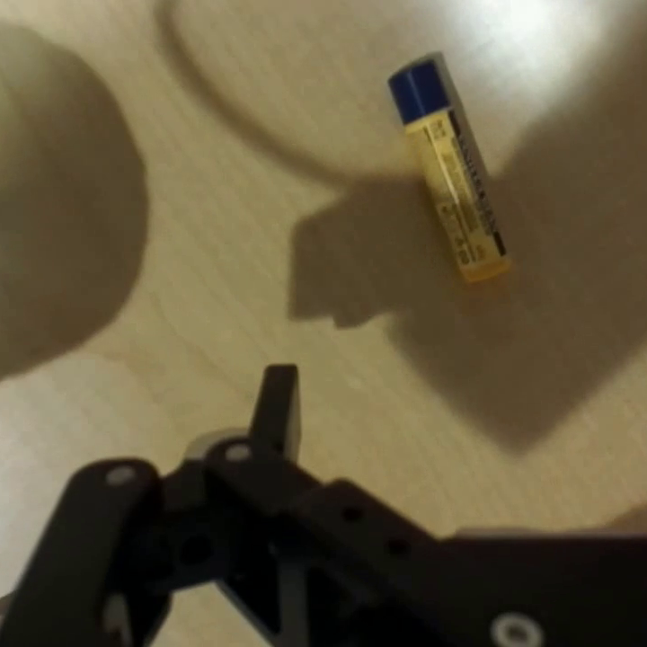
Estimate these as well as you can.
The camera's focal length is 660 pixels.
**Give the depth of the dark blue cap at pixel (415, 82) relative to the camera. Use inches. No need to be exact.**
The camera sees the dark blue cap at pixel (415, 82) at a depth of 8 in.

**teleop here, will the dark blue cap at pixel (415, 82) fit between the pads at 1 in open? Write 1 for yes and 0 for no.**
1

